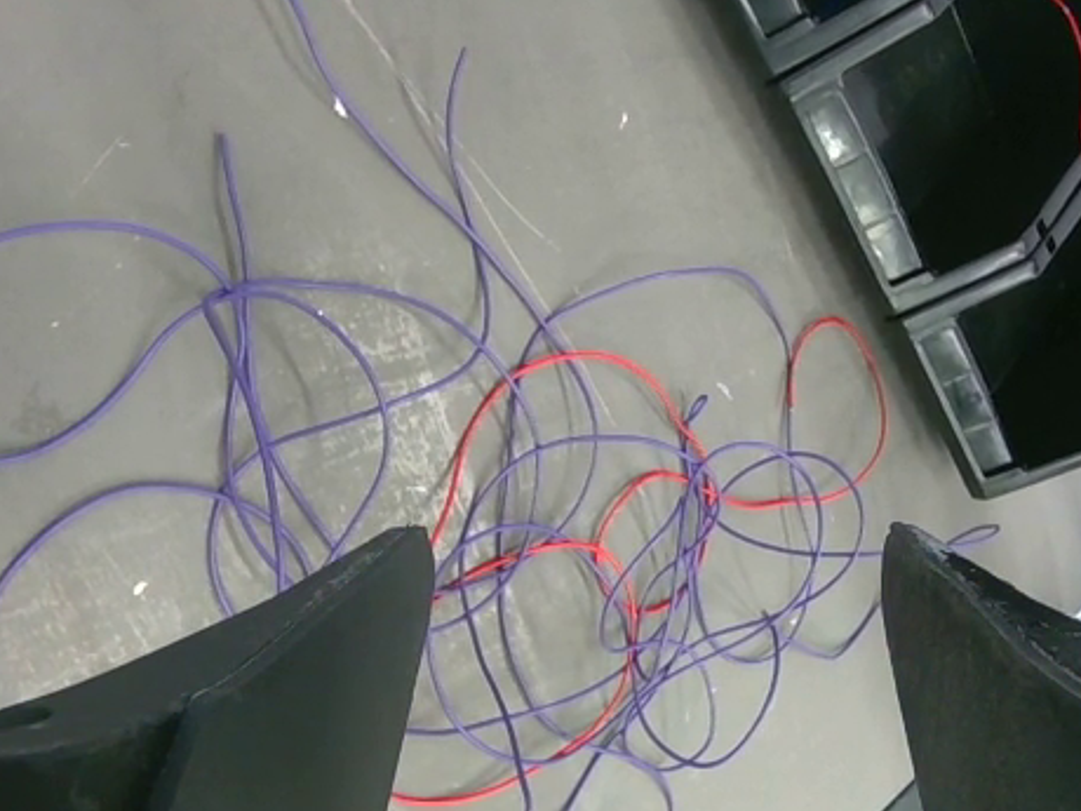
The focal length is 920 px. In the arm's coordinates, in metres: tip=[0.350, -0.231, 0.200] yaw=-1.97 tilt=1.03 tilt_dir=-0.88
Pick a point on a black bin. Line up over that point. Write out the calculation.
Black bin: at (1037, 358)
Spot straight below the gripper: (310, 488)
Error right in the picture ~ 0.402 m
Error up in the picture ~ 0.056 m
Picture right, in the arm's axes = (cos(yaw), sin(yaw)) = (cos(-1.97), sin(-1.97)) = (-0.389, -0.921)
Picture up, in the arm's axes = (-sin(yaw), cos(yaw)) = (0.921, -0.389)
Move = error right * picture right + error up * picture up = 0.402 * (-0.389, -0.921) + 0.056 * (0.921, -0.389) = (-0.105, -0.392) m
Goal = tip + move = (0.350, -0.231) + (-0.105, -0.392) = (0.245, -0.623) m
Distance to move = sqrt((-0.105)**2 + (-0.392)**2) = 0.406 m
Lined up before moving (within 0.02 m)? 0.406 >= 0.02, so no
